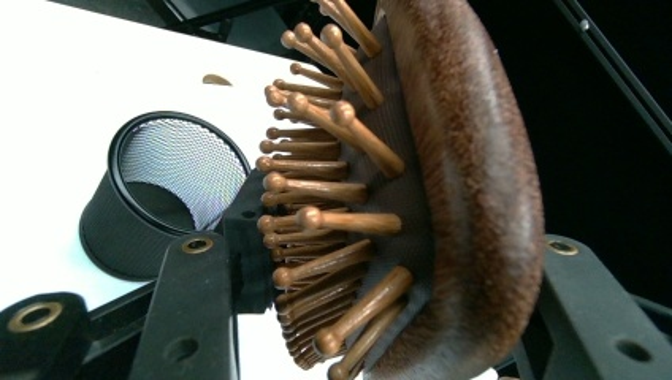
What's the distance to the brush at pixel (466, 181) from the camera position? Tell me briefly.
The estimated depth of the brush at pixel (466, 181) from the camera is 5.2 centimeters.
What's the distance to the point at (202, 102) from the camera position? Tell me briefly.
The estimated depth of the point at (202, 102) from the camera is 37.9 centimeters.
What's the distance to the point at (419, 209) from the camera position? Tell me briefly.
The estimated depth of the point at (419, 209) from the camera is 6.4 centimeters.
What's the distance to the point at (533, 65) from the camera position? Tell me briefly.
The estimated depth of the point at (533, 65) from the camera is 106.6 centimeters.
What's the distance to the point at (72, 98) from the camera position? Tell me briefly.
The estimated depth of the point at (72, 98) from the camera is 28.5 centimeters.
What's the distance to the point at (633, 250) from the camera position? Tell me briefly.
The estimated depth of the point at (633, 250) from the camera is 102.5 centimeters.
